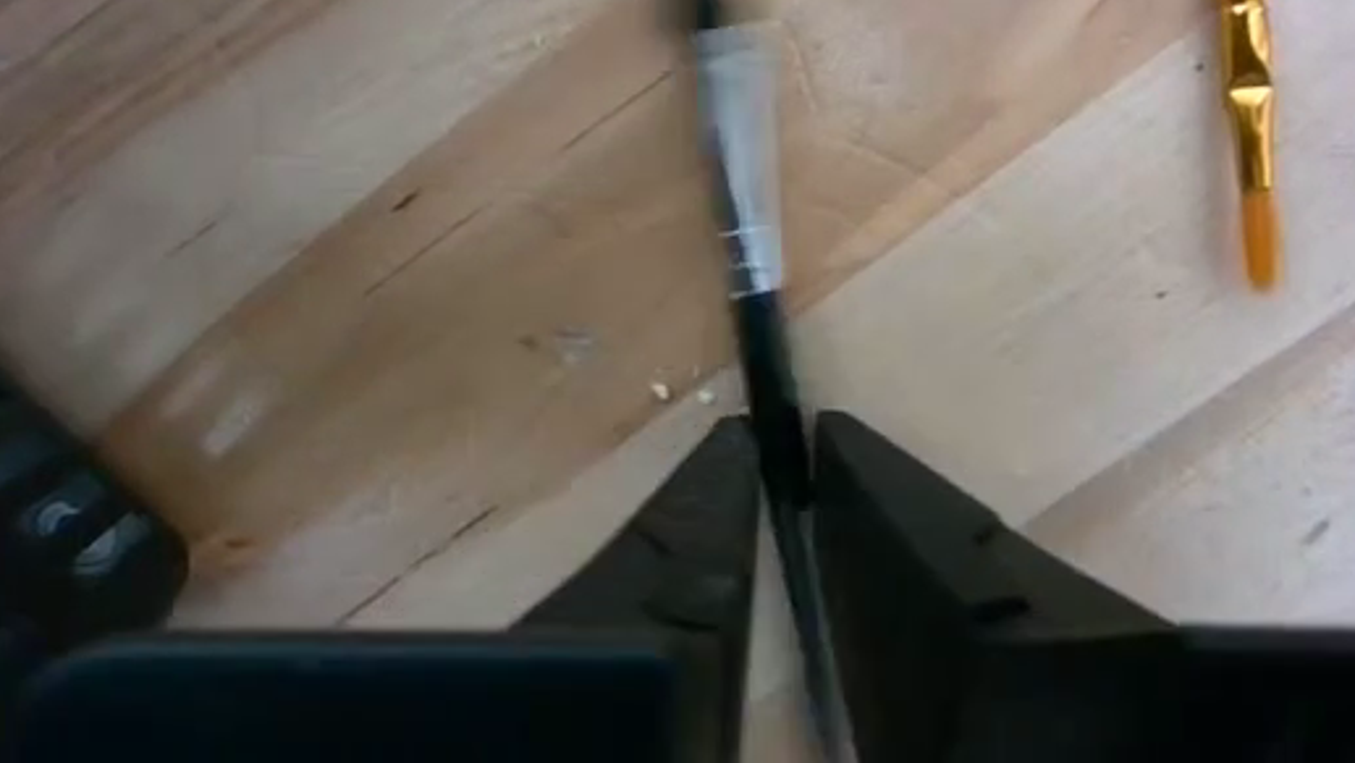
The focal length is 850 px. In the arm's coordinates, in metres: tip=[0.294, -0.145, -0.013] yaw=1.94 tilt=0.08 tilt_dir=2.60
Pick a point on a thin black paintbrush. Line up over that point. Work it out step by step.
Thin black paintbrush: at (735, 77)
Going straight down, the gripper lands at: (782, 443)
Error right in the image ≈ -0.006 m
Error up in the image ≈ 0.046 m
Image right, in the arm's axes = (cos(yaw), sin(yaw)) = (cos(1.94), sin(1.94)) = (-0.361, 0.933)
Image up, in the arm's axes = (-sin(yaw), cos(yaw)) = (-0.933, -0.361)
Move = error right × image right + error up × image up = -0.006 × (-0.361, 0.933) + 0.046 × (-0.933, -0.361) = (-0.041, -0.022) m
New position = tip + move = (0.294, -0.145) + (-0.041, -0.022) = (0.253, -0.167) m
Distance to move = √((-0.041)² + (-0.022)²) = 0.047 m
Lined up before the move (within 0.02 m)? 0.047 ≥ 0.02, so no
